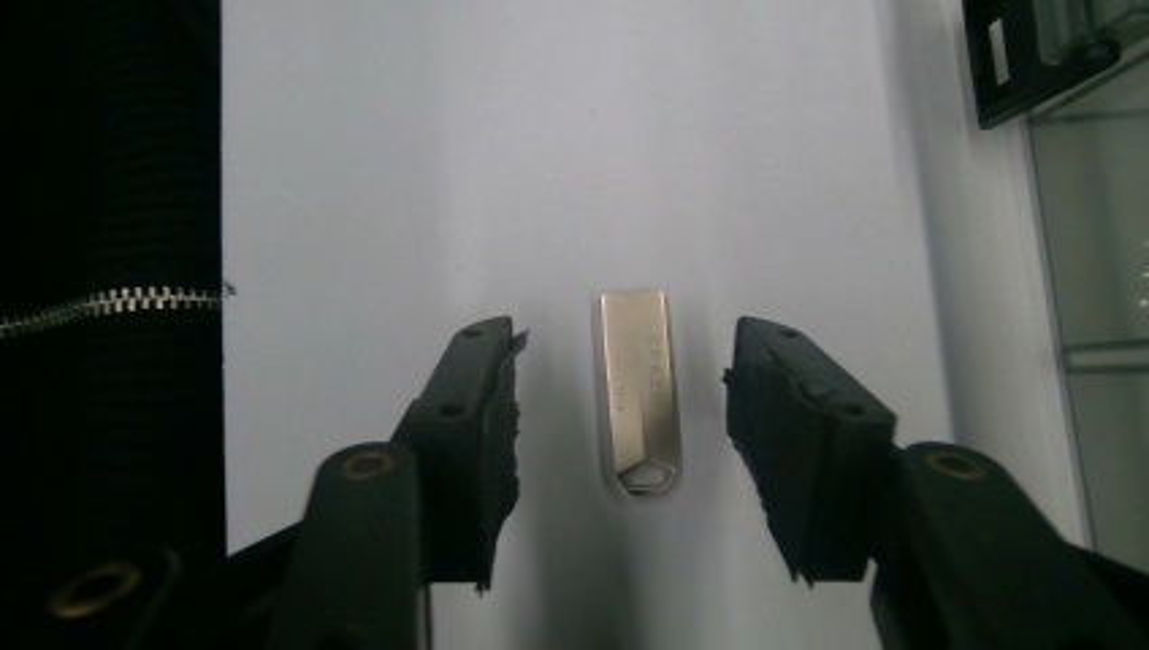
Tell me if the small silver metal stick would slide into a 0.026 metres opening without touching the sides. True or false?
True.
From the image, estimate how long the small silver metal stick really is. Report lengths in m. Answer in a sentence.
That's around 0.038 metres.
